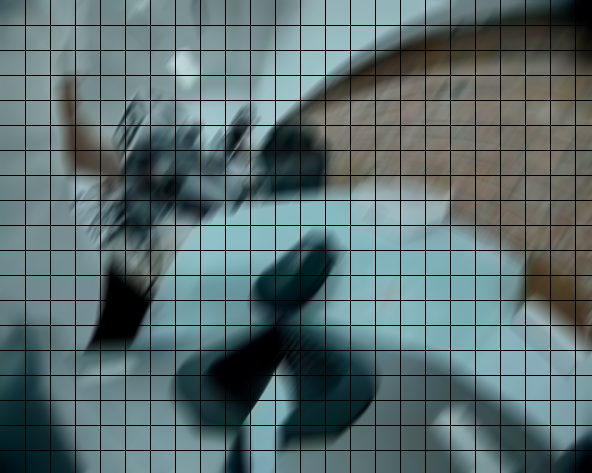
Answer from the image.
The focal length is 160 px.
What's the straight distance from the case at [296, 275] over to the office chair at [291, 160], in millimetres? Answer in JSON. {"result_mm": 1138}
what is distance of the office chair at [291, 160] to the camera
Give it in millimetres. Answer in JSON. {"result_mm": 1150}
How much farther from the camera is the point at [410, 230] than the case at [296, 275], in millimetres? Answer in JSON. {"result_mm": 164}
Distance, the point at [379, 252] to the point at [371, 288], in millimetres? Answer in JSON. {"result_mm": 109}
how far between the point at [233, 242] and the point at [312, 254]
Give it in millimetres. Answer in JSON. {"result_mm": 231}
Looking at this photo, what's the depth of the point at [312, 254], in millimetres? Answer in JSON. {"result_mm": 222}
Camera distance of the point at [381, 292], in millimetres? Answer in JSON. {"result_mm": 225}
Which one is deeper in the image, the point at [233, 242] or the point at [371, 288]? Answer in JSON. {"result": "point at [233, 242]"}
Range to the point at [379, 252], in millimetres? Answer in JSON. {"result_mm": 318}
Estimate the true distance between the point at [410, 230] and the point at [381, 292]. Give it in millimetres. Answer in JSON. {"result_mm": 219}
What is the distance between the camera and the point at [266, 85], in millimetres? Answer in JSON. {"result_mm": 2477}
